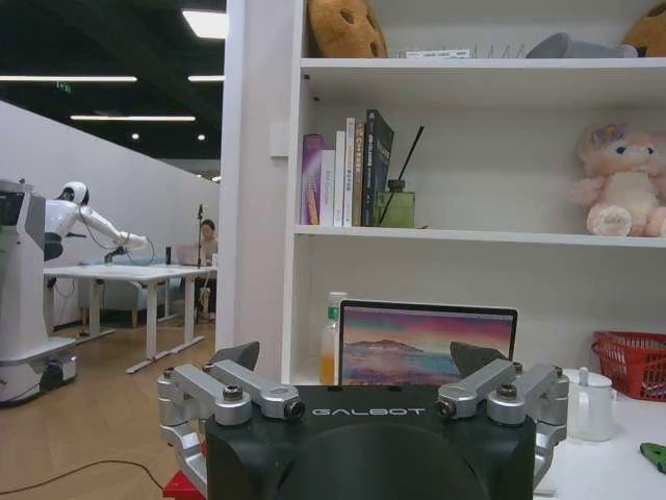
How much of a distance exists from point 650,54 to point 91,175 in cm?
483.2

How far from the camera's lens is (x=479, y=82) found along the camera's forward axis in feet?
2.858

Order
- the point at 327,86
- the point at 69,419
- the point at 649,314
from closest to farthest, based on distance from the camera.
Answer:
the point at 327,86
the point at 649,314
the point at 69,419

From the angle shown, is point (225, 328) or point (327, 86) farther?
point (225, 328)

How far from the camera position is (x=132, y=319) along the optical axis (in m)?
4.411

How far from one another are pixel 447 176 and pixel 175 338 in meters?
3.747

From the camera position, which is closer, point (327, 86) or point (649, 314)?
point (327, 86)

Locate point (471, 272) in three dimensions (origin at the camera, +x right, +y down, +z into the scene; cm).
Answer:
(35.5, 4.5, 104.7)

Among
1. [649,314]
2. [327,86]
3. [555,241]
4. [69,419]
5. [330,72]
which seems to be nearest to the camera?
[555,241]

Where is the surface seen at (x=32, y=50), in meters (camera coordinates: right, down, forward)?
(-4.292, -2.916, 5.823)

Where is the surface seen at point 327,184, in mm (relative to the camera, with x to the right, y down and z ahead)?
(-13, -153, 898)

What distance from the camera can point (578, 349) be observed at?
1025 millimetres

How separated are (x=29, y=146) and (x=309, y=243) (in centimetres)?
389.3

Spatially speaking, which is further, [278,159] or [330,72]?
[278,159]

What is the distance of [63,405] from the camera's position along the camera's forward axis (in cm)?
244.6

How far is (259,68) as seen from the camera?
1.097 metres

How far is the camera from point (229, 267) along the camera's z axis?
3.656ft

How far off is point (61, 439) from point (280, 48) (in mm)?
2162

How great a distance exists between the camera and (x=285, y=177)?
3.606 feet

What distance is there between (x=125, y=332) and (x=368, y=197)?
411.1cm

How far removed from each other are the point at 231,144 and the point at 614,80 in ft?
2.943

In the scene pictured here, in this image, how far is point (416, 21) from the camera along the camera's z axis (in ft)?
3.391

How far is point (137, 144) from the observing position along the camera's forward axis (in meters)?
5.982
